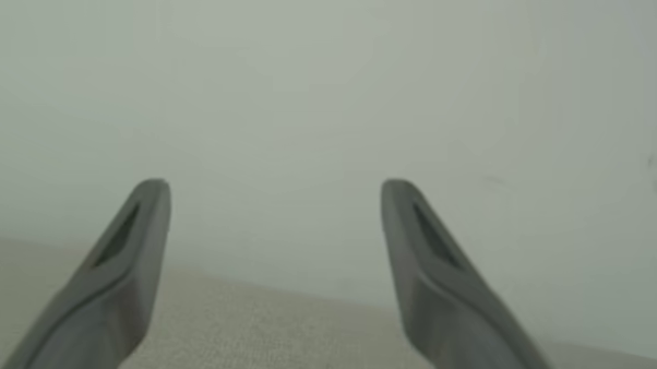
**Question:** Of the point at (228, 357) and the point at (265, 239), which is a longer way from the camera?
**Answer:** The point at (265, 239).

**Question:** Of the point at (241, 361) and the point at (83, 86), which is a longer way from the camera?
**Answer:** The point at (83, 86).

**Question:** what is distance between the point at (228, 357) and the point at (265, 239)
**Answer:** 293 mm.

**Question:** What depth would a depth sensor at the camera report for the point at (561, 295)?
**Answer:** 641 mm.

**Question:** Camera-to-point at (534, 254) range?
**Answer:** 629 mm.

